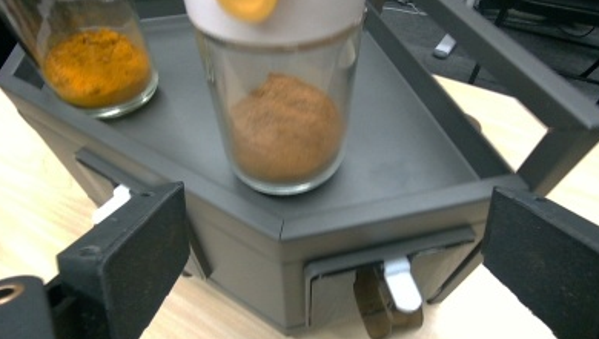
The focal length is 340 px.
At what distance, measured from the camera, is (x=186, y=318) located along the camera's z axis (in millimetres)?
228

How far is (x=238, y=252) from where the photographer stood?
0.502 ft

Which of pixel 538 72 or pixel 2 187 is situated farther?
pixel 2 187

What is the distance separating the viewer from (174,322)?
0.742 ft

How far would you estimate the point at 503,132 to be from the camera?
14.49 inches

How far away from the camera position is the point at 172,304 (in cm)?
23.4

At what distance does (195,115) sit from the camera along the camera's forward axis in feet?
0.661

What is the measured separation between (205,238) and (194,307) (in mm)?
96

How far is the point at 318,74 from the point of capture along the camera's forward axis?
0.112 m

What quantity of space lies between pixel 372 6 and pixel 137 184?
0.210m

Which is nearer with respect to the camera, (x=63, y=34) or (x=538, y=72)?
(x=538, y=72)

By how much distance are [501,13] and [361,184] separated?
1.773 metres

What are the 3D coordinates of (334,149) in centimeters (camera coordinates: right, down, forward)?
(1.5, -0.9, 14.4)

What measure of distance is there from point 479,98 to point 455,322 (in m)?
0.292

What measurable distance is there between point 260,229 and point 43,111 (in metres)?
0.142

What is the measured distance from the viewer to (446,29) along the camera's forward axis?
17.7 centimetres

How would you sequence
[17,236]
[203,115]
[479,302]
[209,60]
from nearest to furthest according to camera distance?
[209,60] → [203,115] → [479,302] → [17,236]

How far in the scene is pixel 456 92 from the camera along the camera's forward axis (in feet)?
1.369

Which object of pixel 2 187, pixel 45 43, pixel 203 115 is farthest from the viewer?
pixel 2 187

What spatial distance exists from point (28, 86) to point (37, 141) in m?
0.220

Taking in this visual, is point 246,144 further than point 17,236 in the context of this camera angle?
No

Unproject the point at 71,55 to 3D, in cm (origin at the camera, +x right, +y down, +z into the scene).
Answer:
(-11.1, -5.5, 16.3)

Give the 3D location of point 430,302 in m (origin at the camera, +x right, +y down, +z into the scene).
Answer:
(0.090, 0.091, 0.225)
